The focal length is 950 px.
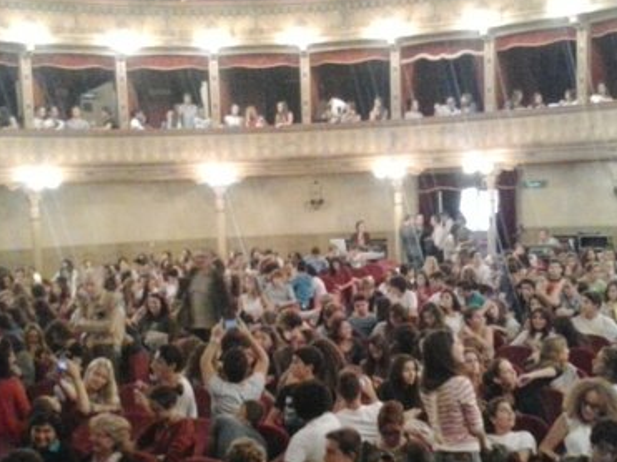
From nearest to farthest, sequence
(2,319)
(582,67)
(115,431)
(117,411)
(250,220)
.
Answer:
1. (115,431)
2. (117,411)
3. (2,319)
4. (582,67)
5. (250,220)

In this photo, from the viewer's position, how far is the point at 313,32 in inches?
901

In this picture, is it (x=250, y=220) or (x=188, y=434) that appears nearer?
(x=188, y=434)

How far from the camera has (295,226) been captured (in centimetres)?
2475

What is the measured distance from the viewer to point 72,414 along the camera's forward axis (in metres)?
6.76

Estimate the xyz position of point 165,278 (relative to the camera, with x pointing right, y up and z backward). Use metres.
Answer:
(-2.19, -0.73, -14.46)

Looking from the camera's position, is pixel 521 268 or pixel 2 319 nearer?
pixel 2 319

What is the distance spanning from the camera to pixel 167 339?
9.38 m

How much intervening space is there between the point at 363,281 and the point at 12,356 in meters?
4.76

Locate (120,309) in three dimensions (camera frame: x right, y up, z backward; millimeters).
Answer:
(-1915, -806, -9635)

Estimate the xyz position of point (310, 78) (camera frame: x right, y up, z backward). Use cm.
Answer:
(4, 372, -2330)

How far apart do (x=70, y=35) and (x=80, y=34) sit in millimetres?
237

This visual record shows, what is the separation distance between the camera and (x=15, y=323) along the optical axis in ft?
32.1

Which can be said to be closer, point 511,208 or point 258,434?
point 258,434

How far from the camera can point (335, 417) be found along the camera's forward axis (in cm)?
548

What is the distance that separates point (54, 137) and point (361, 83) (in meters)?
8.14

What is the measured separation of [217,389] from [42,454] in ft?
4.47

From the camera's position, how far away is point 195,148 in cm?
2247

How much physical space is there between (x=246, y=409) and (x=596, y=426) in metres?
2.34

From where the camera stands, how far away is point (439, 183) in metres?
24.4

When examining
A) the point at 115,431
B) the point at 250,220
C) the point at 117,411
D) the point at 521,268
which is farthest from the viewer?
the point at 250,220

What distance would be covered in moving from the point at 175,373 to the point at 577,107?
50.5 feet

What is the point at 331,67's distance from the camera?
24.6 m
